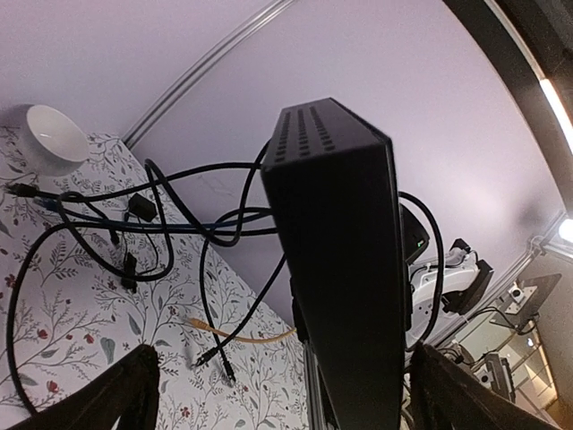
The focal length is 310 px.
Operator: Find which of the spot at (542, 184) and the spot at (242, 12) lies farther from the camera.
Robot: Of the pair the spot at (542, 184) and the spot at (242, 12), the one farther out is the spot at (542, 184).
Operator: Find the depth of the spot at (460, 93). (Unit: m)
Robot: Relative to the camera, the spot at (460, 93) sits at a depth of 0.724 m.
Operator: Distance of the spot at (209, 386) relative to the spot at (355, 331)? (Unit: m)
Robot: The distance of the spot at (355, 331) from the spot at (209, 386) is about 0.374 m.
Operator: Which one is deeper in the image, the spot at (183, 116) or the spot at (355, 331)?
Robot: Ranking the spot at (355, 331) and the spot at (183, 116) by depth, the farther comes out as the spot at (183, 116).
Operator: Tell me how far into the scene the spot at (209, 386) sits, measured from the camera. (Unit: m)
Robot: The spot at (209, 386) appears at a camera distance of 0.360 m.
